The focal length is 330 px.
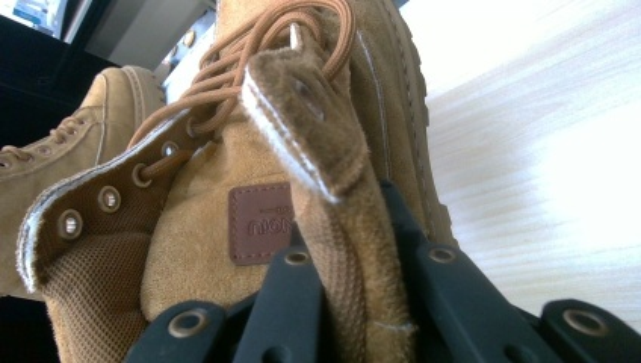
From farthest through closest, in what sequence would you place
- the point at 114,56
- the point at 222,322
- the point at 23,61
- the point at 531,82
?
the point at 114,56 → the point at 23,61 → the point at 531,82 → the point at 222,322

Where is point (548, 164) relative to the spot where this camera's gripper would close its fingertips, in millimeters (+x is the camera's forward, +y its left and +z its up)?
(142, -170, 23)

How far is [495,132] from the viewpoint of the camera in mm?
287

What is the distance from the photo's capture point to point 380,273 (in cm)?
6.7

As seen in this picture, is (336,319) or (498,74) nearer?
(336,319)

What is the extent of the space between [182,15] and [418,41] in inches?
59.93

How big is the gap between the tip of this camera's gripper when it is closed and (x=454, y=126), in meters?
0.246

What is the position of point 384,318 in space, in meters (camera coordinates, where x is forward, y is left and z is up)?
(0.065, -0.013, -0.027)

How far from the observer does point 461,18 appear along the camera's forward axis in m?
0.330

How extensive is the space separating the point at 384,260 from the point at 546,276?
0.244 meters

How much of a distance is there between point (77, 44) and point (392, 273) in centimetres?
129.4

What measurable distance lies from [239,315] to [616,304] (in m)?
0.268

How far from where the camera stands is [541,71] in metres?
0.271

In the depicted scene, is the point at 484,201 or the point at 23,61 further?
the point at 23,61

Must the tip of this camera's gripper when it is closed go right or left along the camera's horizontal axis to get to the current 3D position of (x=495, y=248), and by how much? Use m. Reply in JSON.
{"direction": "right", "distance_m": 0.138}

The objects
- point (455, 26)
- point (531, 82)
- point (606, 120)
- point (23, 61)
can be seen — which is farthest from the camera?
point (23, 61)

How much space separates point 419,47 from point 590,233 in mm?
238

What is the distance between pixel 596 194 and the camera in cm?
23.2

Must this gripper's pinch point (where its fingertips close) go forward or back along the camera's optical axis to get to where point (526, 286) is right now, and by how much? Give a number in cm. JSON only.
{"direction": "forward", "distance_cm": 14.1}

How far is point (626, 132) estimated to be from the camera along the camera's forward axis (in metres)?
0.226

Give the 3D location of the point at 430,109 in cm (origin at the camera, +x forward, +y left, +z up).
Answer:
(33.8, -11.5, 7.5)

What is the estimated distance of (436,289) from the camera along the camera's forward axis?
6.4 centimetres

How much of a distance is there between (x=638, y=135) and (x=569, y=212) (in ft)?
0.216

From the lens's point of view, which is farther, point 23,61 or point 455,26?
point 23,61

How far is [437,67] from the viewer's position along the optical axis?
33.9cm

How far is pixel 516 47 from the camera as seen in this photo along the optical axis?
0.287 metres

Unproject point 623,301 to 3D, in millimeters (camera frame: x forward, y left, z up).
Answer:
(216, -201, -79)
